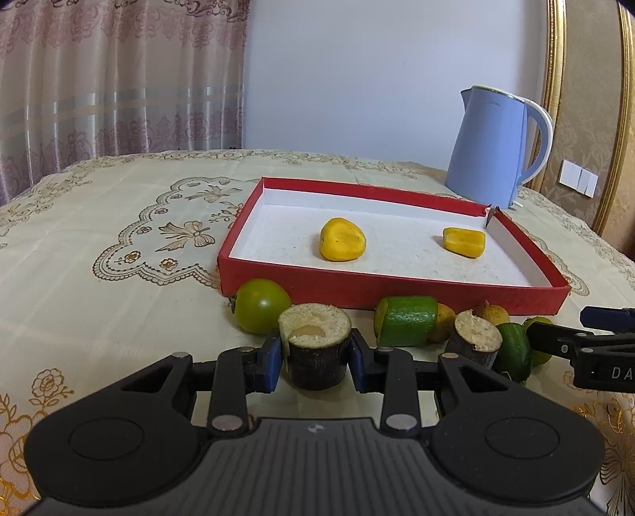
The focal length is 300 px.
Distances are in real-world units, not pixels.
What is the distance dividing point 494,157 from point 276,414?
0.559m

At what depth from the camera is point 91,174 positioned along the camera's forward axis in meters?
0.454

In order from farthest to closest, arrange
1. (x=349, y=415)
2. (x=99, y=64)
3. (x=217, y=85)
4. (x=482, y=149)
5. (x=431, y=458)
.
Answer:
(x=217, y=85), (x=99, y=64), (x=482, y=149), (x=349, y=415), (x=431, y=458)

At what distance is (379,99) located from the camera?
1067 mm

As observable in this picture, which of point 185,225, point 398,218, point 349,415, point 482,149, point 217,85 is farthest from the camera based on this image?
point 217,85

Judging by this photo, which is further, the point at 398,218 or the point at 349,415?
the point at 398,218

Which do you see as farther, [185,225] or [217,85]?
[217,85]

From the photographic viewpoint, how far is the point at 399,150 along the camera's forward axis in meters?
1.156

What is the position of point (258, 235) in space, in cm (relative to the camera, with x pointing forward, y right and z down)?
(29.3, -5.7, -2.8)

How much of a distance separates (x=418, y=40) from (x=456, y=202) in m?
0.957

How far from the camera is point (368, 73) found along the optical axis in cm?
102.2

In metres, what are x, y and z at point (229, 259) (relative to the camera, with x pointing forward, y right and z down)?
(0.193, -0.058, -0.003)

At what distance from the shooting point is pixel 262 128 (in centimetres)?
127.2

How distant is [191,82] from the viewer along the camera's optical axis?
97.7 cm

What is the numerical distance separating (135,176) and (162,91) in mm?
632

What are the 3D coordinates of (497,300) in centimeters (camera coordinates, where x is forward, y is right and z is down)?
(20.6, 14.7, 3.0)

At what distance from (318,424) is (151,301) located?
18.3 cm

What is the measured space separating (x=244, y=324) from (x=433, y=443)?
141mm

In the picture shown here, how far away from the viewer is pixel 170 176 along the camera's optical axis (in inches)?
17.79

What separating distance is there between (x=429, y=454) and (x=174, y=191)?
43.8 centimetres

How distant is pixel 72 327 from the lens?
0.158m

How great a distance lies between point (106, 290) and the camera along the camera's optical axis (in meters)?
0.198

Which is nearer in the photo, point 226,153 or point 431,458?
point 431,458
